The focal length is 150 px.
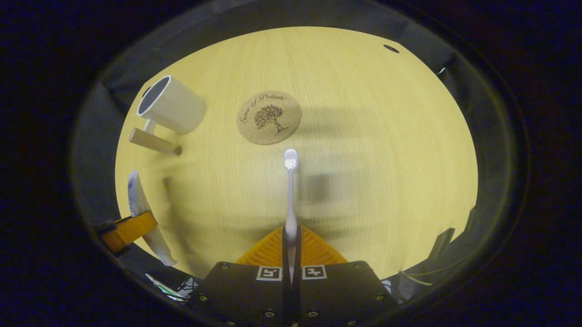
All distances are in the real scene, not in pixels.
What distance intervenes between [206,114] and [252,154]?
0.375 feet

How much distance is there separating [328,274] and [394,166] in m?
0.160

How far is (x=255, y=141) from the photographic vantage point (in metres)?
0.170

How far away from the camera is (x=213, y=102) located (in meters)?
0.185

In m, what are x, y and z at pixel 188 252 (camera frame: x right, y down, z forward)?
(-0.162, 0.138, 0.173)

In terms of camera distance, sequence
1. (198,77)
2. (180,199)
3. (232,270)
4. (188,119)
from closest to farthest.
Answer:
(232,270), (188,119), (180,199), (198,77)

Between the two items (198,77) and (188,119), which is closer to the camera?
(188,119)

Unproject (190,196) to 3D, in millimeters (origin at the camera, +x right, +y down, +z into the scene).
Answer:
(-137, 30, 177)

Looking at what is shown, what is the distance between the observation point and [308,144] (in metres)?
0.166

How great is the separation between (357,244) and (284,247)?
102mm

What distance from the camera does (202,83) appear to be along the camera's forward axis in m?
0.195

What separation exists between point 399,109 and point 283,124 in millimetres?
178

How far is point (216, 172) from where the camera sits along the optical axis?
0.574 feet

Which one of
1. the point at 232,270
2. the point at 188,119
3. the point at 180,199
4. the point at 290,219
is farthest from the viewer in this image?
the point at 180,199

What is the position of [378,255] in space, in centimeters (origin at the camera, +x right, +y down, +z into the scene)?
(12.0, 11.8, 14.6)

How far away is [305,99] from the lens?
0.557 ft

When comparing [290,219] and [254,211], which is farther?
[254,211]

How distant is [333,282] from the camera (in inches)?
2.19

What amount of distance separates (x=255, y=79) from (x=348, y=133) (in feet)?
0.543

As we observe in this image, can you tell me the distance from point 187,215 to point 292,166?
0.172 metres

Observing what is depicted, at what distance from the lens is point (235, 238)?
0.547ft

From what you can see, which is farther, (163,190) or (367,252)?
(163,190)

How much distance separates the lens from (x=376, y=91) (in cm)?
16.0
